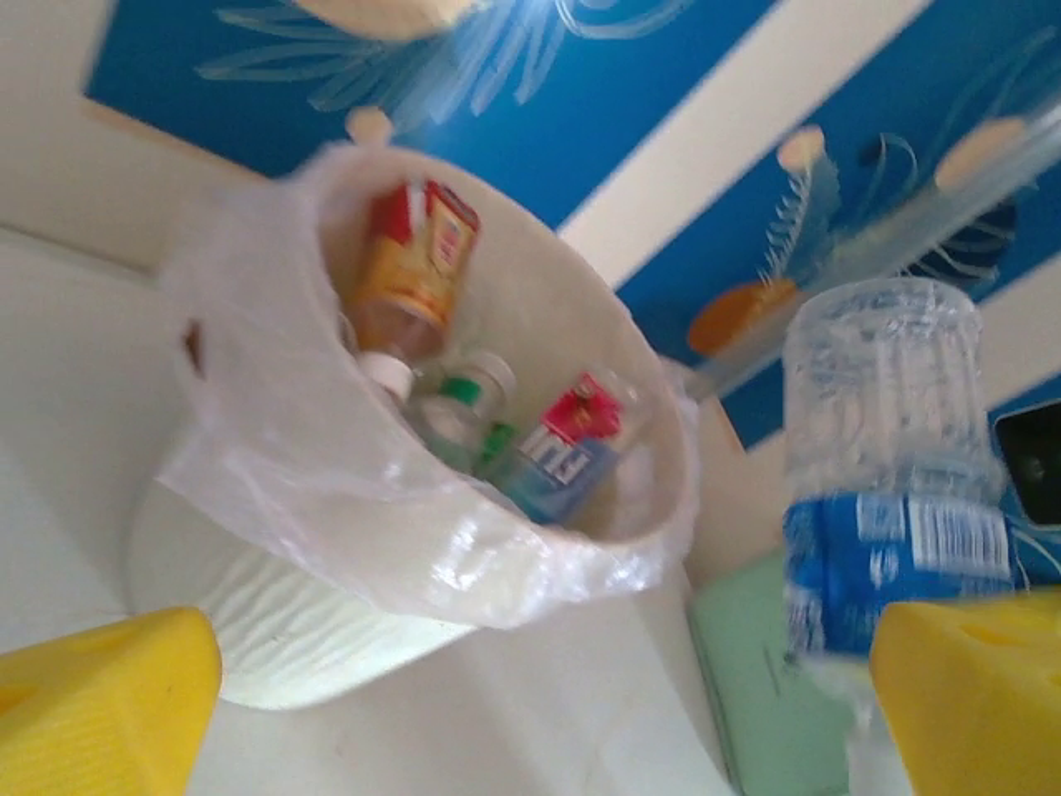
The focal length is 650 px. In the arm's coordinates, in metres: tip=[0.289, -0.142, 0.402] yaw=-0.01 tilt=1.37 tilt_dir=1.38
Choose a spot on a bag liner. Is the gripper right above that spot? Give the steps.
Bag liner: at (415, 531)
Going straight down, the gripper lands: below the image
Gap right in the image ≈ 0.039 m
Gap up in the image ≈ 0.107 m
Image right, in the arm's axes = (cos(yaw), sin(yaw)) = (cos(-0.01), sin(-0.01)) = (1.000, -0.010)
Image up, in the arm's axes = (-sin(yaw), cos(yaw)) = (0.010, 1.000)
Move = gap right · image right + gap up · image up = 0.039 · (1.000, -0.010) + 0.107 · (0.010, 1.000) = (0.040, 0.107) m
Goal = tip + move = (0.289, -0.142) + (0.040, 0.107) = (0.329, -0.035) m
Length of the move = √(0.040² + 0.107²) = 0.114 m
Lined up (within 0.02 m)? 0.114 ≥ 0.02, so no
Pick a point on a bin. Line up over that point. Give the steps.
Bin: at (299, 597)
Going straight down, the gripper lands: below the image
Gap right in the image ≈ 0.038 m
Gap up in the image ≈ 0.128 m
Image right, in the arm's axes = (cos(yaw), sin(yaw)) = (cos(-0.01), sin(-0.01)) = (1.000, -0.010)
Image up, in the arm's axes = (-sin(yaw), cos(yaw)) = (0.010, 1.000)
Move = gap right · image right + gap up · image up = 0.038 · (1.000, -0.010) + 0.128 · (0.010, 1.000) = (0.039, 0.128) m
Goal = tip + move = (0.289, -0.142) + (0.039, 0.128) = (0.328, -0.014) m
Length of the move = √(0.039² + 0.128²) = 0.134 m
Lined up before the move (within 0.02 m)? 0.134 ≥ 0.02, so no
